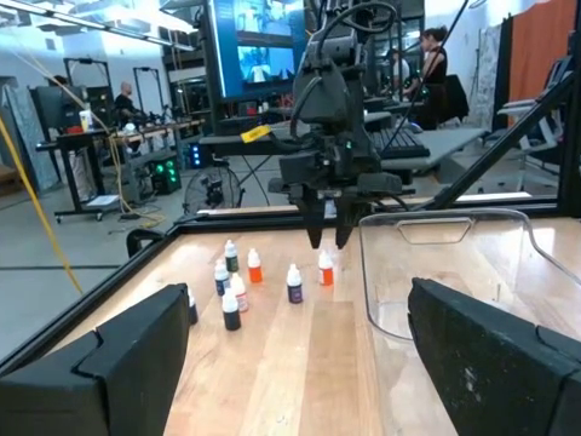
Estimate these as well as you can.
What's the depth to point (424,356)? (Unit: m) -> 0.10 meters
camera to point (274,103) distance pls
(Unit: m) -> 1.43 meters
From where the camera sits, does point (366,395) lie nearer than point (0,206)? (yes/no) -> Yes
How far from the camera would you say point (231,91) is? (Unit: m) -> 1.21 meters
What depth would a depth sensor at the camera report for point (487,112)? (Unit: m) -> 4.31 meters
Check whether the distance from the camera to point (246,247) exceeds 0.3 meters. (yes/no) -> Yes
